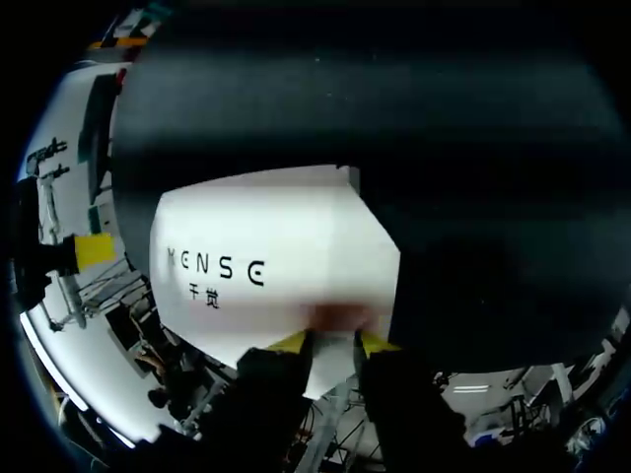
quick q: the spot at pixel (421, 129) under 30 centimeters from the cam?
Yep

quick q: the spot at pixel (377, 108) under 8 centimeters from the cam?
Nope

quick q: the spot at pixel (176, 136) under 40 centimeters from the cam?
Yep

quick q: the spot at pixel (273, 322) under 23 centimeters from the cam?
Yep

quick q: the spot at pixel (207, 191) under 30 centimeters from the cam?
Yep

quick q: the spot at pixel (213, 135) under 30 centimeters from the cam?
Yep

